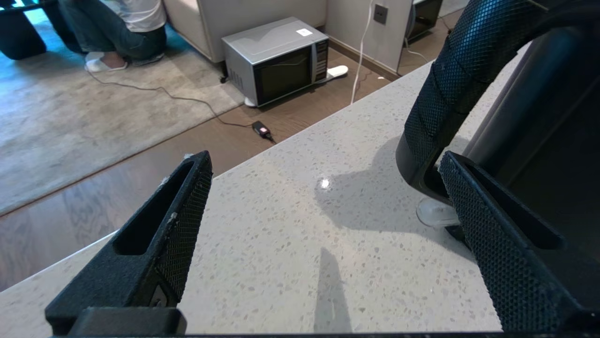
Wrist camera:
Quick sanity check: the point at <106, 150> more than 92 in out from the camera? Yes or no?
No
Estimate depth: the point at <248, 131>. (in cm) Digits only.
142.7
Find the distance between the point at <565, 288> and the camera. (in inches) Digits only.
2.6
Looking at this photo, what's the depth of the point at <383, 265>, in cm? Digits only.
21.9
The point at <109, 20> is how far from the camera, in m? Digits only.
1.595
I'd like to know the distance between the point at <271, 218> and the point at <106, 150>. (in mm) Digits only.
1427
